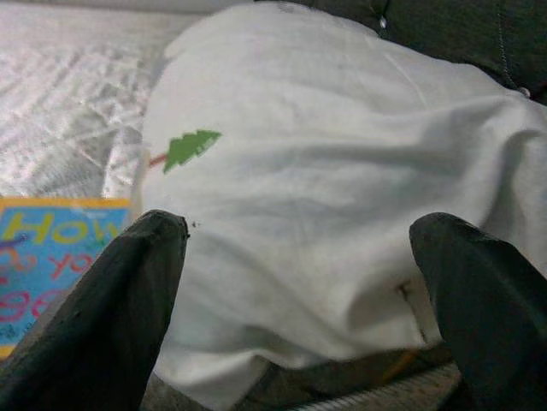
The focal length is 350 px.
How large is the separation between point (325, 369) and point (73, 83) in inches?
26.14

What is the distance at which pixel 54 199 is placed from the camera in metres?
0.380

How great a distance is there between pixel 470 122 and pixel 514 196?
51 mm

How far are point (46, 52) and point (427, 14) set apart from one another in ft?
2.627

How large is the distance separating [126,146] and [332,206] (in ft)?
1.250

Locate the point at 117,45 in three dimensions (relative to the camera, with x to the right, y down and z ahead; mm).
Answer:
(-393, -388, 868)

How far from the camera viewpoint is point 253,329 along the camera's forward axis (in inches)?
8.69

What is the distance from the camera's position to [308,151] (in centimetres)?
21.7

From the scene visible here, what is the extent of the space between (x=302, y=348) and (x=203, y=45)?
1.043 ft

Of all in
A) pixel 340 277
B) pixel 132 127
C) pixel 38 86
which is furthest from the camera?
pixel 38 86

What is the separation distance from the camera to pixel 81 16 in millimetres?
1106

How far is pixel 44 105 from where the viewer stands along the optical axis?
56.7 centimetres

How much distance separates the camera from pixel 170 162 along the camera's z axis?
9.69 inches

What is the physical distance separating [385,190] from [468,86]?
0.357 ft

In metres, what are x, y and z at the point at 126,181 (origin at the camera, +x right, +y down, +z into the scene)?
(-0.183, -0.025, 0.428)

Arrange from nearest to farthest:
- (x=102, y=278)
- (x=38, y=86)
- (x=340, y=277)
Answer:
1. (x=102, y=278)
2. (x=340, y=277)
3. (x=38, y=86)

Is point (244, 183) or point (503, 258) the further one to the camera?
point (244, 183)

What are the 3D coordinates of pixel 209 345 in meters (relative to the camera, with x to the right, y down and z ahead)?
(-0.043, 0.094, 0.228)

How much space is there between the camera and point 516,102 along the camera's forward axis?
8.22 inches

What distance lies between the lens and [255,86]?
272mm

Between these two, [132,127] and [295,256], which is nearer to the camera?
[295,256]

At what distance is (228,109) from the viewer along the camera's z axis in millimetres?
263

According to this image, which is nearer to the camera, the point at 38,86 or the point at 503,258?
the point at 503,258
